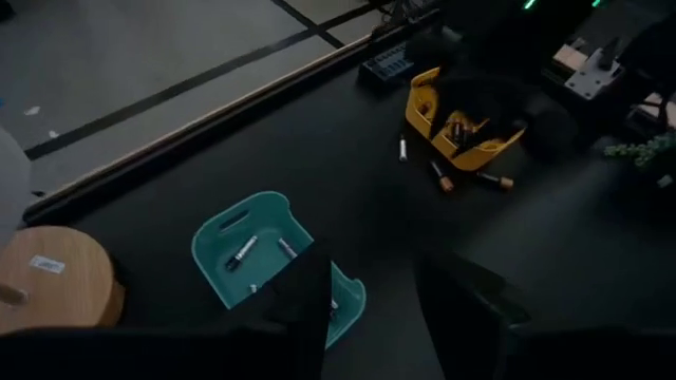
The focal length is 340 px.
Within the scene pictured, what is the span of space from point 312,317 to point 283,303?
0.011m

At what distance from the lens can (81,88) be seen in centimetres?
156.2

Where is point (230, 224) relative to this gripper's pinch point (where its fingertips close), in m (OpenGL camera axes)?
(-0.119, -0.012, -0.232)

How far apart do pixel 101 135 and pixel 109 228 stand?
1.338m

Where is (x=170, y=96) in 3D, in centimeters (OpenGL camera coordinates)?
(-80.8, 46.0, -161.9)

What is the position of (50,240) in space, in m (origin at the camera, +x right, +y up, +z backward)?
(-0.273, -0.044, -0.319)

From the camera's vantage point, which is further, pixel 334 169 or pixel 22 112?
pixel 22 112

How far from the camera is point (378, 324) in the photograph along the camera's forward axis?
350 millimetres

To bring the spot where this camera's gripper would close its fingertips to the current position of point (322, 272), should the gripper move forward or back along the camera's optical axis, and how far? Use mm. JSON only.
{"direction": "back", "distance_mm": 28}

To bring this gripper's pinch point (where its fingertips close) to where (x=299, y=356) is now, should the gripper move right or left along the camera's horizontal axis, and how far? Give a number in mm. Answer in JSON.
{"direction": "left", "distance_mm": 17}

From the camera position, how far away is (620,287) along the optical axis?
16.31 inches

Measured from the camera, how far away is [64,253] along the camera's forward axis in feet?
1.029

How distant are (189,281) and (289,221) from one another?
0.390 feet

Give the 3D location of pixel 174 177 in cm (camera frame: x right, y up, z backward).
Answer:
(-20.0, 1.8, -41.3)

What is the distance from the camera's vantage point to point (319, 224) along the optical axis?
404mm

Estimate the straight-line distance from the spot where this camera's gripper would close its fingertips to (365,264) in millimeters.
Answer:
282

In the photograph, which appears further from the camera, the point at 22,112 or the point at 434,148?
the point at 22,112

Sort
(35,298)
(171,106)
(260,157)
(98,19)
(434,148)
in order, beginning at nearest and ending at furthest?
(35,298) < (260,157) < (434,148) < (171,106) < (98,19)

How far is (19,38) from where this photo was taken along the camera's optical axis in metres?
1.671

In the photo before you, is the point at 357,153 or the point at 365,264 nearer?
the point at 365,264

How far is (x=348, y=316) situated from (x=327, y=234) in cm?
11.3

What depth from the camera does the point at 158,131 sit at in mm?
1489

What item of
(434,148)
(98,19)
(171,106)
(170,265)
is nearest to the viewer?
(170,265)

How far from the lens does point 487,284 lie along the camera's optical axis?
7.3 centimetres

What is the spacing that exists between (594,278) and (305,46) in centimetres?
192.7

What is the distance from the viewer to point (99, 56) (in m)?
1.697

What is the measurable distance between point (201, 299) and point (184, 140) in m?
0.198
